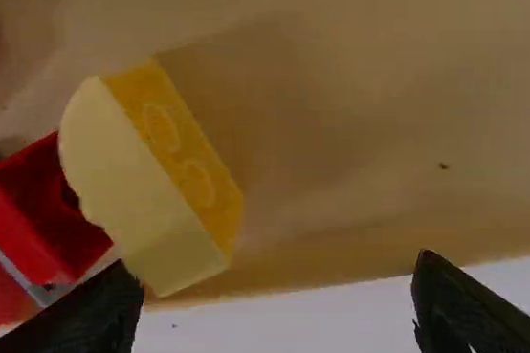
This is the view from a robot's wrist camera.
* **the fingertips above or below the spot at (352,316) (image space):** Above.
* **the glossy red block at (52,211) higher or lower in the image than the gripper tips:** Higher.
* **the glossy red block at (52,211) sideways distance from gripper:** 0.05 m left.
